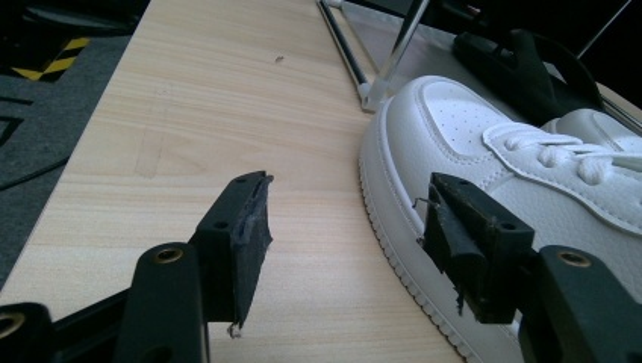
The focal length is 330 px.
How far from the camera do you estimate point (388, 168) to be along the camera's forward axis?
0.567 feet

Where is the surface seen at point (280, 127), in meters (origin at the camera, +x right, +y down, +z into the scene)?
(-0.027, -0.036, 0.217)

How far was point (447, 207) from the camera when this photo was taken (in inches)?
3.61

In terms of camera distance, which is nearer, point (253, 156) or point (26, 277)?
point (26, 277)

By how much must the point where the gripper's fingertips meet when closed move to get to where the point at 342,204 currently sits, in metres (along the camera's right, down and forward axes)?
(0.003, 0.006, 0.071)

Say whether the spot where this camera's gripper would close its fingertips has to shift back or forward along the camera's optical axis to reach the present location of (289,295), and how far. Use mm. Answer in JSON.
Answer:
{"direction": "forward", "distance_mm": 24}

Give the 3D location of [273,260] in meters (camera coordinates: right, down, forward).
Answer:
(-0.021, 0.035, 0.147)

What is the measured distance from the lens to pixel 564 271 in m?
0.061

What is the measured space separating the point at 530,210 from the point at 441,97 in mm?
87

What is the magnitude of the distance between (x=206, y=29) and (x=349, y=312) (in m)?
0.263

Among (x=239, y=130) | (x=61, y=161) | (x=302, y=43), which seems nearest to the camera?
(x=239, y=130)

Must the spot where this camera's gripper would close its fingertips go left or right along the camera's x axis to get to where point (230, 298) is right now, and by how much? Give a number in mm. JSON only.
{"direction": "left", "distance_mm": 30}

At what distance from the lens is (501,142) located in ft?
0.485

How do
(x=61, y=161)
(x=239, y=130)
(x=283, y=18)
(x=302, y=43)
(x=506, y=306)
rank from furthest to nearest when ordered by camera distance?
(x=61, y=161) > (x=283, y=18) > (x=302, y=43) > (x=239, y=130) > (x=506, y=306)

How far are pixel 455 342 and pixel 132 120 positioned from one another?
197 millimetres

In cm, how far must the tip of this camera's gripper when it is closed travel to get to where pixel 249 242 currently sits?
4.4

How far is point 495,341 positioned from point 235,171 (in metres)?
0.139

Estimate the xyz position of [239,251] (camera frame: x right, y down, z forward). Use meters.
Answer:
(-0.018, 0.016, 0.074)

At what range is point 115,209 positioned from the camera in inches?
5.54

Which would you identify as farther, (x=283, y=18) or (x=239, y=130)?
(x=283, y=18)

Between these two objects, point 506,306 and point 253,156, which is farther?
point 253,156

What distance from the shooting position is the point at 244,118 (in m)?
0.212

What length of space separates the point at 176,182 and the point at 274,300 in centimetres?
7.6

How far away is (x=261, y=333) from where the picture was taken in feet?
0.406

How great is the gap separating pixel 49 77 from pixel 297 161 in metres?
1.240

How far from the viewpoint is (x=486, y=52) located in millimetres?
433

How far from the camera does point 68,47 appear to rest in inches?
46.31
